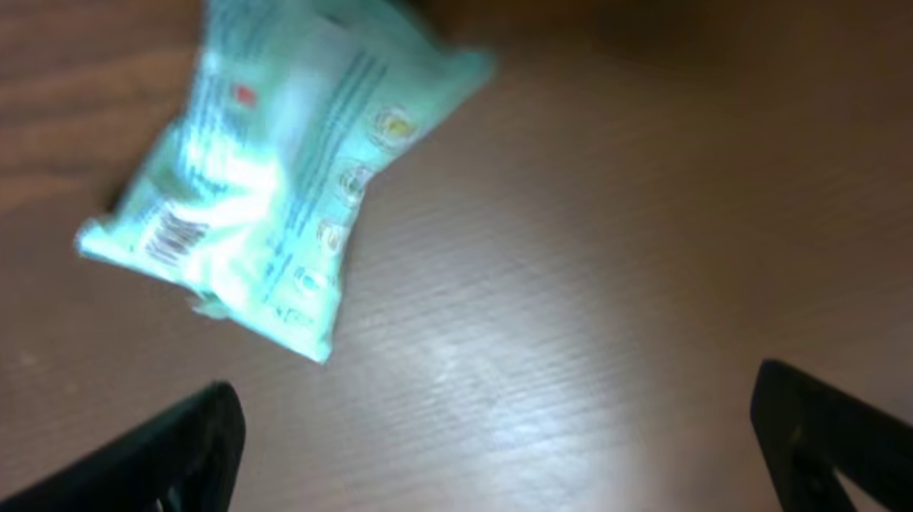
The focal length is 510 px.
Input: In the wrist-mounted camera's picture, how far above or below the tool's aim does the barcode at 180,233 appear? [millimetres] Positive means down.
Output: -4
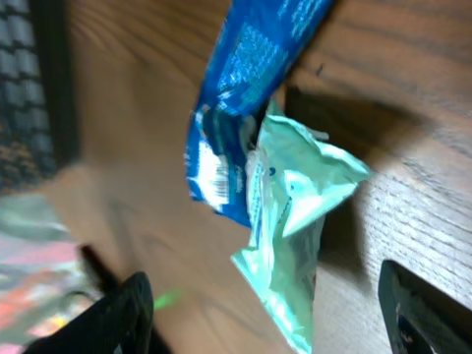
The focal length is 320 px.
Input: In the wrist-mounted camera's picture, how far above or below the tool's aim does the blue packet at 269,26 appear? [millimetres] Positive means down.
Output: -73
